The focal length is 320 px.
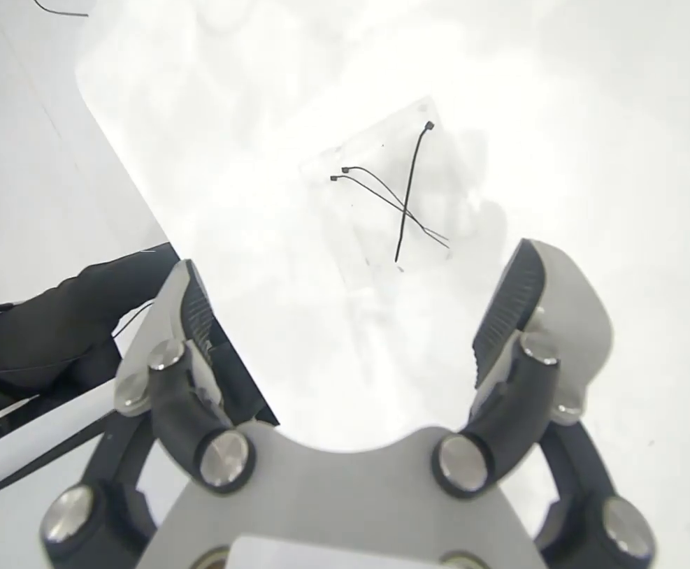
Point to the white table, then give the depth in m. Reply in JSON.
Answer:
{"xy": [571, 104], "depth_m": 0.164}

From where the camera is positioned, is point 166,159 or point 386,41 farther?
point 166,159

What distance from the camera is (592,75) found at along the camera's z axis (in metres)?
0.156

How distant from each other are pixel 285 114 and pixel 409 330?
0.643ft

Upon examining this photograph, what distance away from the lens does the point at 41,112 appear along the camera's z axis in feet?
4.492

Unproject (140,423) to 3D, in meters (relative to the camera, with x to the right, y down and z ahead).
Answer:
(-0.049, 0.032, 0.081)

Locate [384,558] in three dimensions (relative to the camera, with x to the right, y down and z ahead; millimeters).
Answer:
(6, 40, 54)

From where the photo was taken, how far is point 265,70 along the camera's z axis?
0.224 metres

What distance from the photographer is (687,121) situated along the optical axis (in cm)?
14.9

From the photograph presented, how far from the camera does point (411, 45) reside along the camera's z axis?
0.182 m

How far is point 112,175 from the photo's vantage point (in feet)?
4.343

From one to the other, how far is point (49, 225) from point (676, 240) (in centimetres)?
224.6

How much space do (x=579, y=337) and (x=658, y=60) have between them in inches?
7.04

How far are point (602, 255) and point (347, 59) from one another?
0.683 feet

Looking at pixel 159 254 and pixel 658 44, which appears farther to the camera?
pixel 159 254

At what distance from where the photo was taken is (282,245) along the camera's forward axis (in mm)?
269

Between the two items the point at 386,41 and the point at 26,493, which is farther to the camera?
the point at 26,493

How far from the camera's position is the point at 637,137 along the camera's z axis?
0.159m
